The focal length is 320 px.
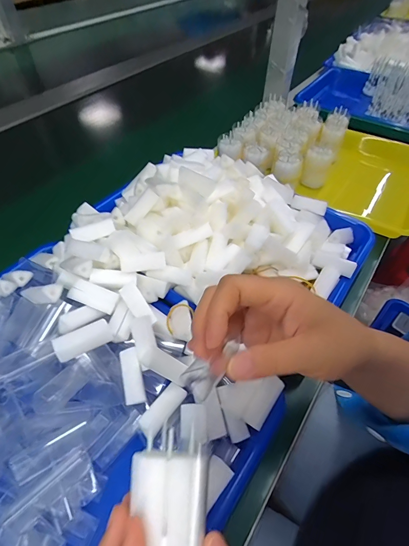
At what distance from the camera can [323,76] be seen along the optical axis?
34.13 inches

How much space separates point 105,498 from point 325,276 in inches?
11.71

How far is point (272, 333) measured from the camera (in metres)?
0.238

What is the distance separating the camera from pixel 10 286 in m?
0.329

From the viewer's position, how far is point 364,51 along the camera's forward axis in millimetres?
969

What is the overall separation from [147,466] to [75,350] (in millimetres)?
131

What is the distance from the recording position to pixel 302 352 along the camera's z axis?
19.6 cm

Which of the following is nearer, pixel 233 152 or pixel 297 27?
pixel 233 152

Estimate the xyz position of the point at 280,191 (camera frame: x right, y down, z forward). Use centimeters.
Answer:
(9.5, -10.2, 40.2)

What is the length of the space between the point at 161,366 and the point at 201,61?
2.599 m

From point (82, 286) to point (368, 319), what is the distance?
94.5 cm

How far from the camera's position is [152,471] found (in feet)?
0.534

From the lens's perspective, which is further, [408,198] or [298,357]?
[408,198]

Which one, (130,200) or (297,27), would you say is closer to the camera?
(130,200)

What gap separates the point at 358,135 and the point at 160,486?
0.658 meters

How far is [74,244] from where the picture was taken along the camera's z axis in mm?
326

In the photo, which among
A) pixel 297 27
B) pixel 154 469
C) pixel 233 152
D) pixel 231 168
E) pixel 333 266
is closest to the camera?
pixel 154 469

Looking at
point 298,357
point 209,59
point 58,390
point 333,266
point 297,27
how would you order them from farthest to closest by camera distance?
point 209,59 → point 297,27 → point 333,266 → point 58,390 → point 298,357

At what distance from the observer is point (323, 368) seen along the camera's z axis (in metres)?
0.200

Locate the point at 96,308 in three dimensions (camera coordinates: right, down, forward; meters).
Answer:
(-0.101, 0.033, 0.299)

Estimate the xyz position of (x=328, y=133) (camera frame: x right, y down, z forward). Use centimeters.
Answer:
(21.2, -23.9, 54.6)

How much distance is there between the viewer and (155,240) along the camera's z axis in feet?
1.149

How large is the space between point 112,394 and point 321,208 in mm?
342
